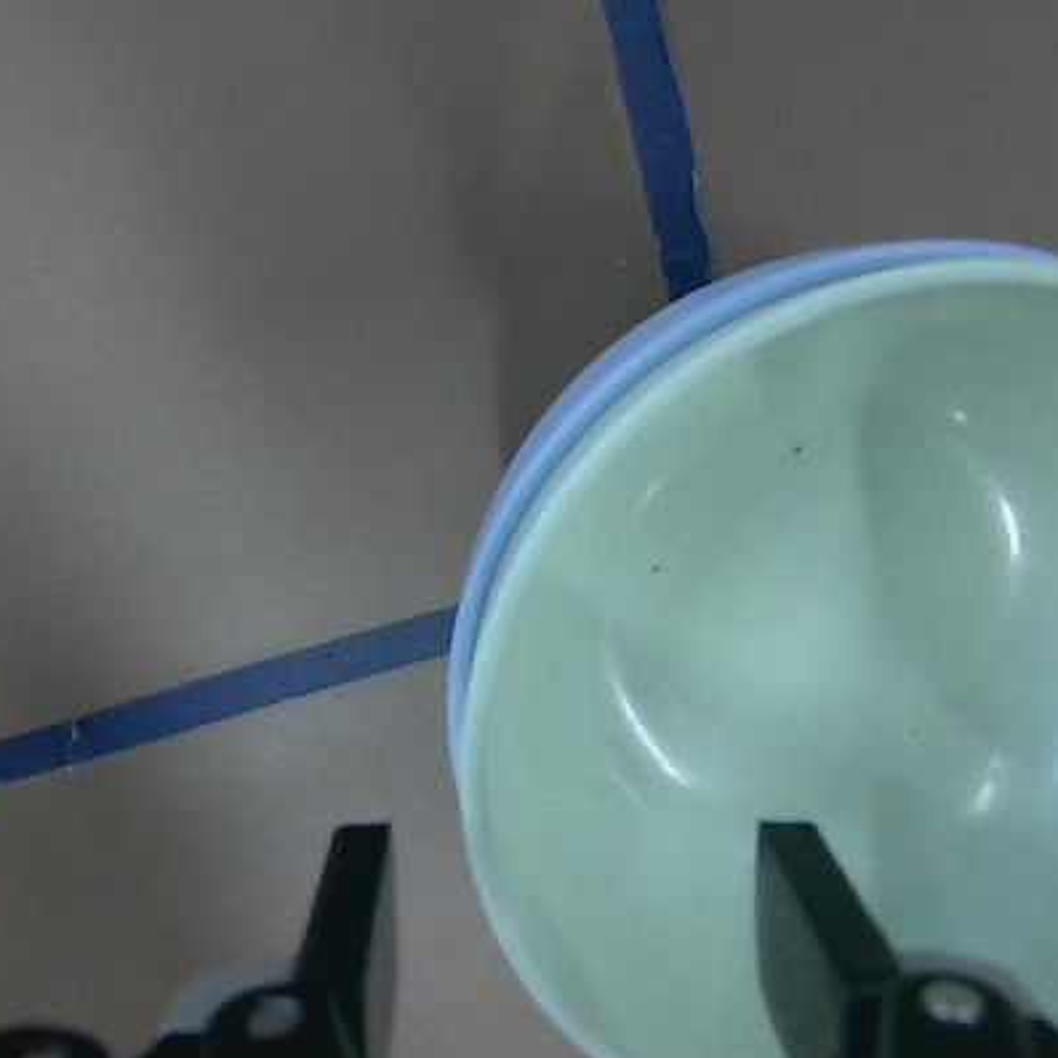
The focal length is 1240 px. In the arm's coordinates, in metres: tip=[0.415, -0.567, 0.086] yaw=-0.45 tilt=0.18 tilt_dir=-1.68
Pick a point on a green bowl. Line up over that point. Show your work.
Green bowl: at (942, 568)
Where the gripper would land: (516, 617)
Offset right in the picture ≈ 0.078 m
Offset up in the picture ≈ 0.015 m
Picture right, in the arm's axes = (cos(yaw), sin(yaw)) = (cos(-0.45), sin(-0.45)) = (0.900, -0.435)
Picture up, in the arm's axes = (-sin(yaw), cos(yaw)) = (0.435, 0.900)
Move = offset right * picture right + offset up * picture up = 0.078 * (0.900, -0.435) + 0.015 * (0.435, 0.900) = (0.077, -0.020) m
Target = tip + move = (0.415, -0.567) + (0.077, -0.020) = (0.492, -0.587) m
Distance to move = sqrt(0.077^2 + (-0.020)^2) = 0.080 m
Lined up before moving (within 0.02 m)? 0.080 >= 0.02, so no
